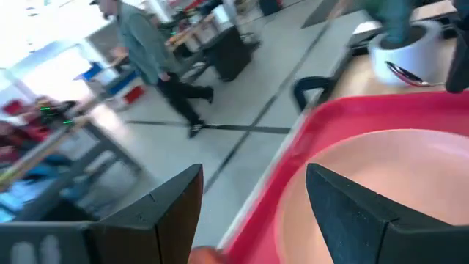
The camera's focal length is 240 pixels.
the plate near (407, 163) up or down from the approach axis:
down
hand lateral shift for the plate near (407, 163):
right by 20 centimetres
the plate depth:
29 centimetres
